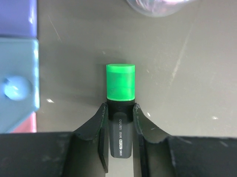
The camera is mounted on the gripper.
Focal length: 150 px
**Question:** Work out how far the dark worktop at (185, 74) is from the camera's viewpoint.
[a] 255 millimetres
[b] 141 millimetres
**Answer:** [b] 141 millimetres

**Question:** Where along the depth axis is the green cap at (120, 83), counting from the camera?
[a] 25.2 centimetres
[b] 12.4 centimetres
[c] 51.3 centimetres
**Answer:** [b] 12.4 centimetres

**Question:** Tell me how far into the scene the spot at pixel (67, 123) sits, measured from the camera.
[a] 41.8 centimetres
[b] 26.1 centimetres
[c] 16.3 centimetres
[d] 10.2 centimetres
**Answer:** [c] 16.3 centimetres

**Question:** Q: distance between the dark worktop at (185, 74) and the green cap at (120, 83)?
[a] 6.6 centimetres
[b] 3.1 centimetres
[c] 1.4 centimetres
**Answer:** [a] 6.6 centimetres

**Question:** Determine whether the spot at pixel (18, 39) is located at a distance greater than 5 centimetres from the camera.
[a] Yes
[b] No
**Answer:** [a] Yes

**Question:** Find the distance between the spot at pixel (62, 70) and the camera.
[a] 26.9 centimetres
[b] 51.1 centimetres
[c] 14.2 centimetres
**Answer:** [c] 14.2 centimetres

